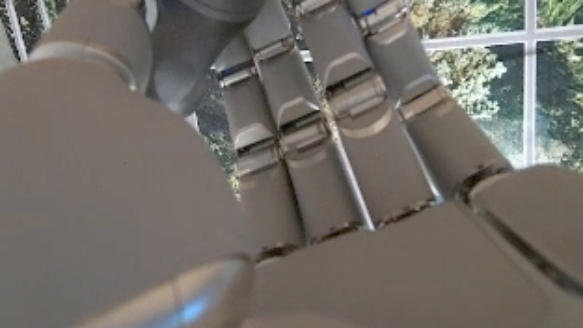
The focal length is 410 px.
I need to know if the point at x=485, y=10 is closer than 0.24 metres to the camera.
No
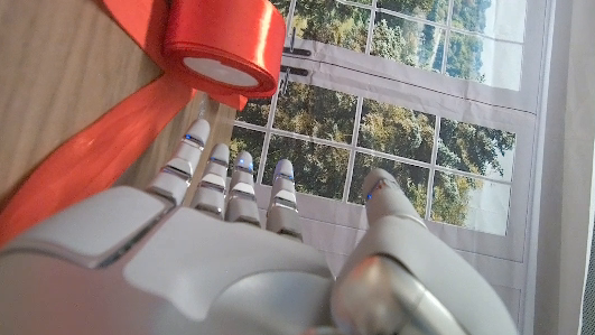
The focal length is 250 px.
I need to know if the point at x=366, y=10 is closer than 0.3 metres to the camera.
No
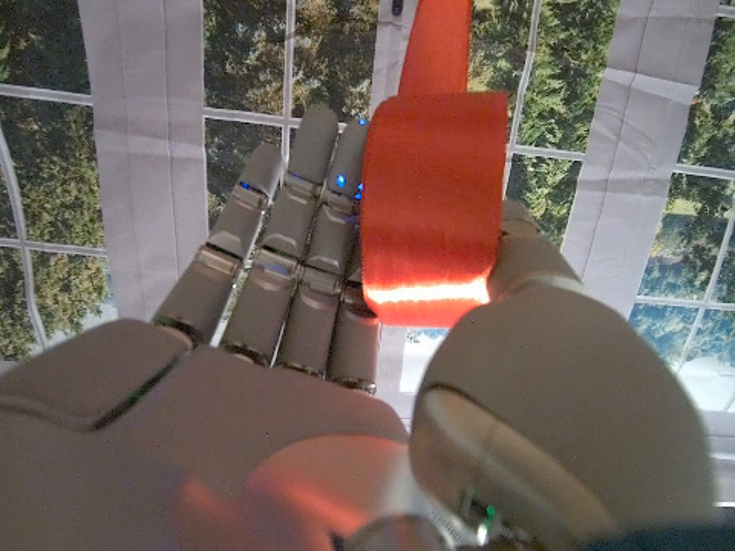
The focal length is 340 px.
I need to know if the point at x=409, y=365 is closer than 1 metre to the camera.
Yes
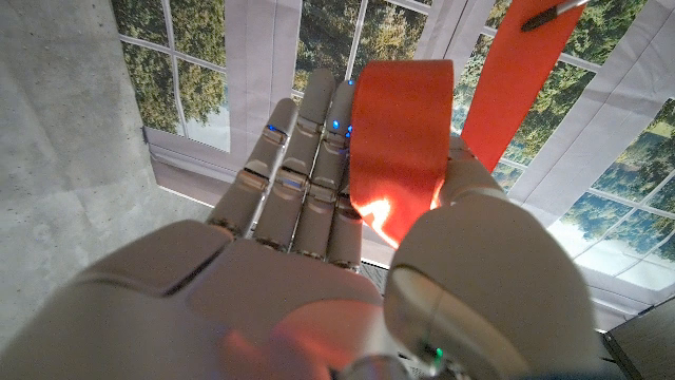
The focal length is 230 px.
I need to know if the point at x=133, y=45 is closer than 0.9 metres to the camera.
Yes
